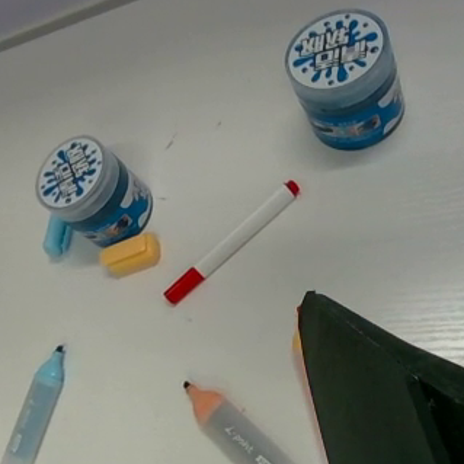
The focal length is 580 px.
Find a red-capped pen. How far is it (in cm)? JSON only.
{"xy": [232, 245], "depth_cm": 40.8}
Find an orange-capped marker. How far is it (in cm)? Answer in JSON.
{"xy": [252, 447], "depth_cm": 34.2}
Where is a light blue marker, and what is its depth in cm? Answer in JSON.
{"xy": [32, 416], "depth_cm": 42.1}
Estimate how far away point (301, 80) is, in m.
0.363
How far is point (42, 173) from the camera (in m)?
0.438
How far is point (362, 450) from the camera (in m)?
0.104
